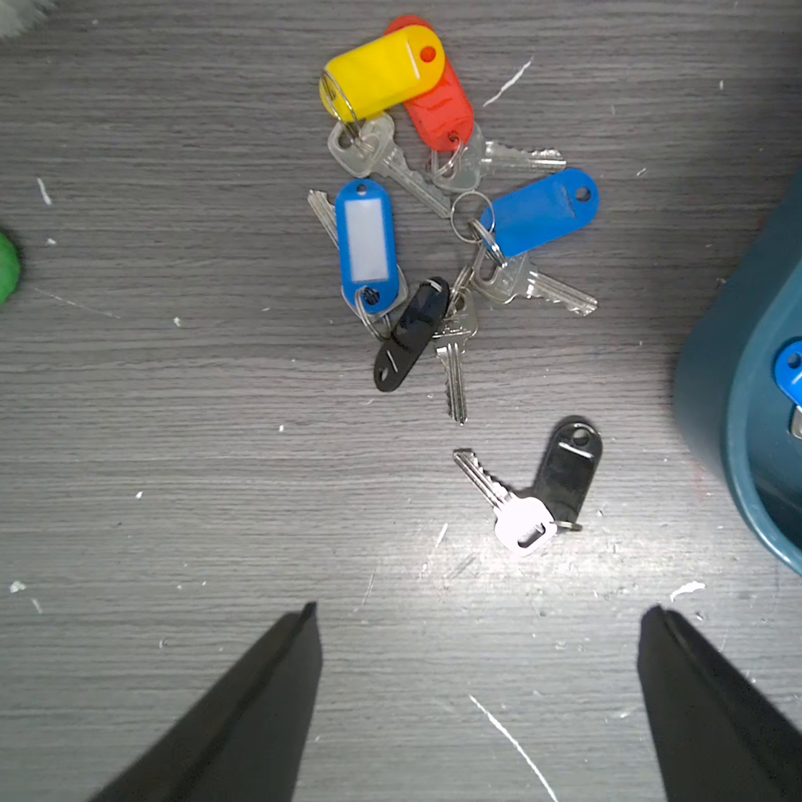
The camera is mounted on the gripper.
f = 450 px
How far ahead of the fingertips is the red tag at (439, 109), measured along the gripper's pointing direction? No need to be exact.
Something like 13 centimetres.
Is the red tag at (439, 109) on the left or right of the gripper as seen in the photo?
I'd say left.
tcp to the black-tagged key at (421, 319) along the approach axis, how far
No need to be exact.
10 centimetres ahead.
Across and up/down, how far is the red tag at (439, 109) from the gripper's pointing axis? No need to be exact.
The alignment correction needed for the red tag at (439, 109) in the tool frame is 1 centimetre left and 10 centimetres up.
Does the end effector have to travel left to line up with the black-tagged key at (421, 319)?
yes
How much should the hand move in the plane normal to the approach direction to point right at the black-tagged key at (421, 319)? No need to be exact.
The gripper should go 2 centimetres left and 3 centimetres up.
